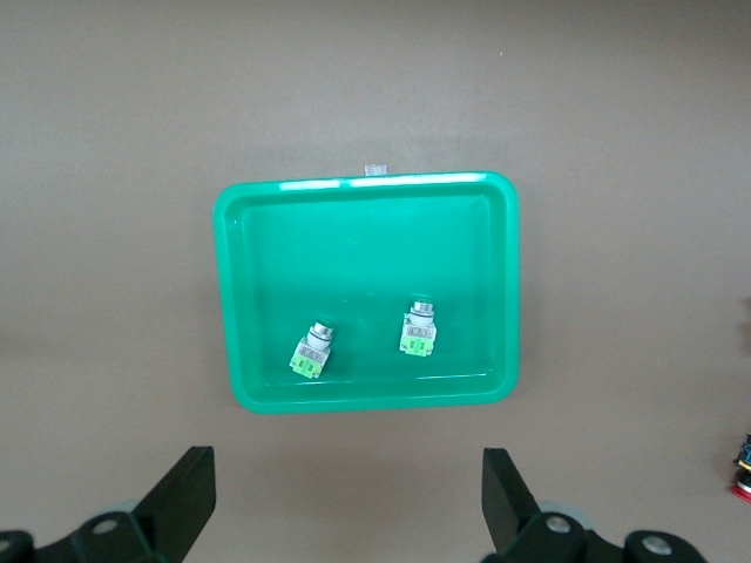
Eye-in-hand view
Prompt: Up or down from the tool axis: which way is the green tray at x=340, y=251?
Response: up

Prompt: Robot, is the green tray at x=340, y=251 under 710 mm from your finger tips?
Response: yes

